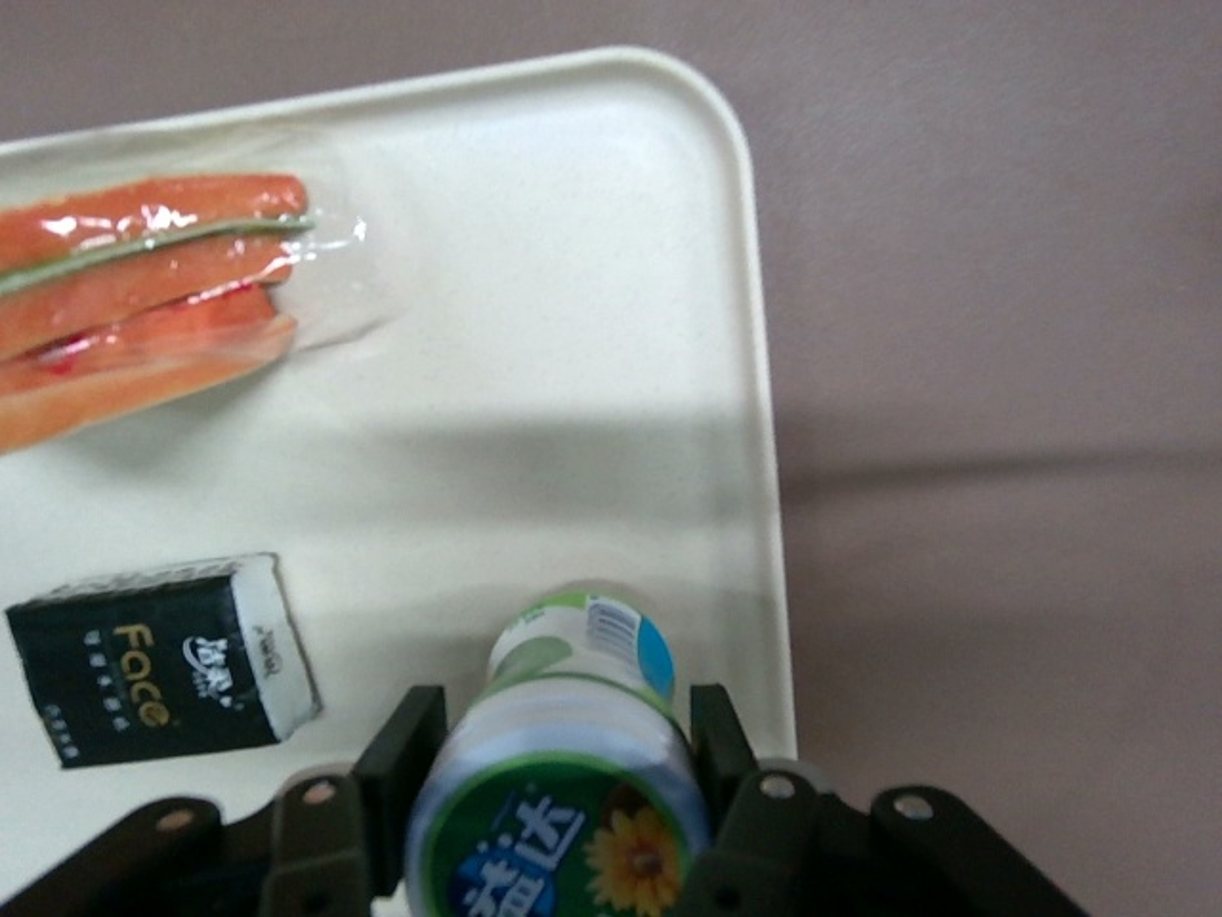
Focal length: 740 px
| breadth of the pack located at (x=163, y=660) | 5.3 centimetres |
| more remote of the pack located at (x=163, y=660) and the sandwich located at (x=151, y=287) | the pack |
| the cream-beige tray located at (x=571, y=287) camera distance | 20.4 centimetres |
